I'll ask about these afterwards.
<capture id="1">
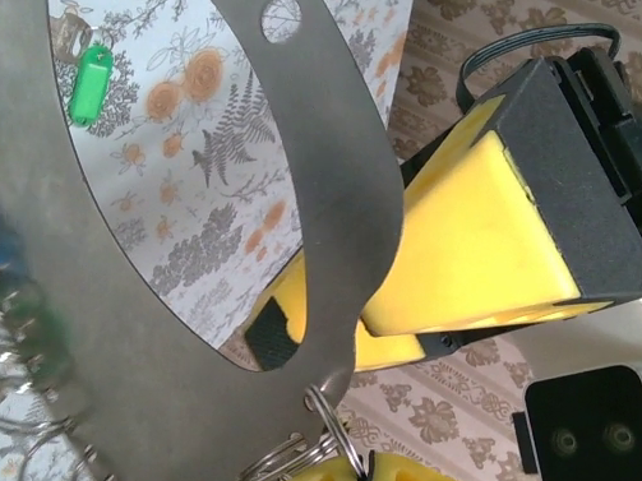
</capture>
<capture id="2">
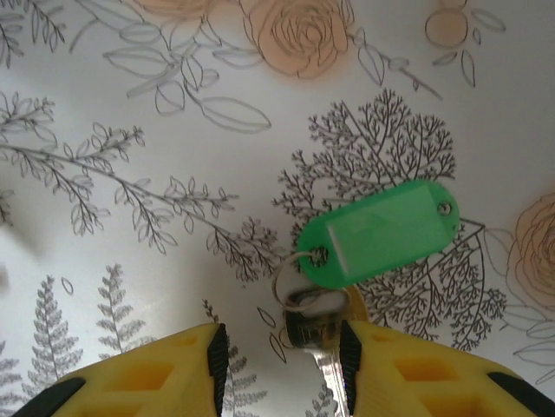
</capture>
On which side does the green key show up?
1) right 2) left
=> 1
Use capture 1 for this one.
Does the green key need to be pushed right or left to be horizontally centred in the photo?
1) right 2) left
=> 1
